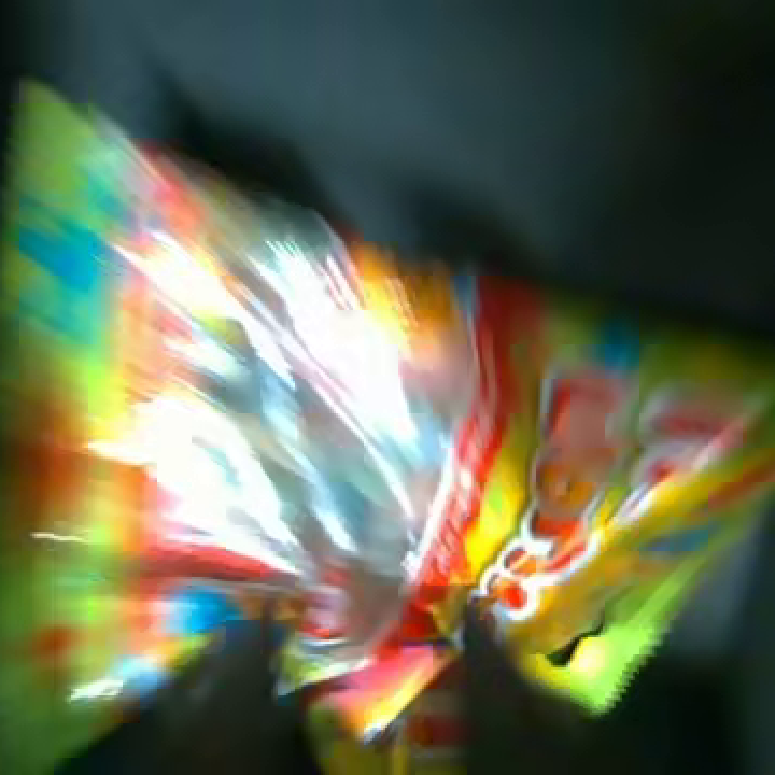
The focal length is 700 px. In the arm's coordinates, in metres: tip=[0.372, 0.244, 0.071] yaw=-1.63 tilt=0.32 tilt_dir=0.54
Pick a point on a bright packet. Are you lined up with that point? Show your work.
Bright packet: at (386, 431)
Where the gripper would land: (406, 507)
Gap right in the picture ≈ -0.005 m
Gap up in the picture ≈ 0.016 m
Picture right, in the arm's axes = (cos(yaw), sin(yaw)) = (cos(-1.63), sin(-1.63)) = (-0.059, -0.998)
Picture up, in the arm's axes = (-sin(yaw), cos(yaw)) = (0.998, -0.059)
Move = gap right × picture right + gap up × picture up = -0.005 × (-0.059, -0.998) + 0.016 × (0.998, -0.059) = (0.016, 0.004) m
Target = tip + move = (0.372, 0.244) + (0.016, 0.004) = (0.388, 0.248) m
Distance to move = √(0.016² + 0.004²) = 0.016 m
Lined up (within 0.02 m)? 0.016 < 0.02, so yes
